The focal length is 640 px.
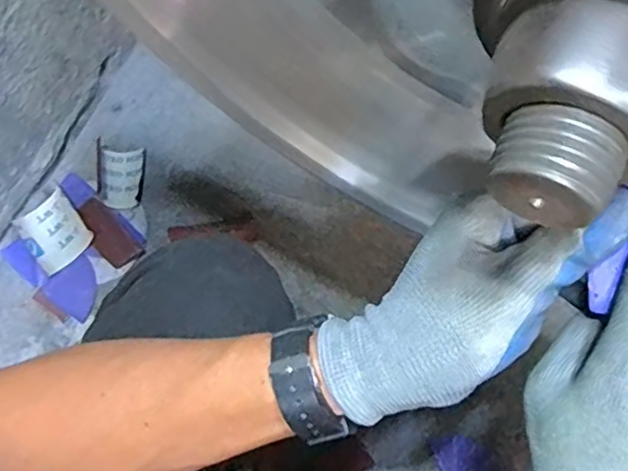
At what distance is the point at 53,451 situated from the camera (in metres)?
0.34

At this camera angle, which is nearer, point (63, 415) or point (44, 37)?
point (63, 415)

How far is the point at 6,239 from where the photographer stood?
2.763ft

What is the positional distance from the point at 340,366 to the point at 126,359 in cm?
12.5

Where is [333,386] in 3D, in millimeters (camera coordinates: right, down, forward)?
(9, 70, 300)

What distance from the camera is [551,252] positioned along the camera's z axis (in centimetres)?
27.2

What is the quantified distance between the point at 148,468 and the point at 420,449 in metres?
0.53

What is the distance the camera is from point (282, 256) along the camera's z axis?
885mm

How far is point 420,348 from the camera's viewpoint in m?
0.28

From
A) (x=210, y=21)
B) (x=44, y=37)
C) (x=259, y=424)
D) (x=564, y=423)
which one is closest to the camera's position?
(x=564, y=423)

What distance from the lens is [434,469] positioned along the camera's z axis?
799mm

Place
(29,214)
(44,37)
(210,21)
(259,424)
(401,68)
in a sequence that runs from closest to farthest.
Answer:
(259,424) < (210,21) < (401,68) < (44,37) < (29,214)

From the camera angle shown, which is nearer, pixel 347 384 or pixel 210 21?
pixel 347 384

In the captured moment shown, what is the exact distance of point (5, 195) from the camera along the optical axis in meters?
0.81

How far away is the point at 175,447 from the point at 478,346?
0.17m

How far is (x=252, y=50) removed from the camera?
406 millimetres

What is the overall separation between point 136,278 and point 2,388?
0.364 feet

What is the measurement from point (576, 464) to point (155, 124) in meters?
0.78

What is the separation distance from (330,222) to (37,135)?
1.306 feet

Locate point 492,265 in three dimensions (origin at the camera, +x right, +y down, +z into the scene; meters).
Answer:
(0.077, 0.013, 0.275)

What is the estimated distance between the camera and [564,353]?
0.31 m

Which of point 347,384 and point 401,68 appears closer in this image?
point 347,384

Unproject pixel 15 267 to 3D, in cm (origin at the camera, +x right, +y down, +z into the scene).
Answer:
(-38.7, 4.1, 83.9)
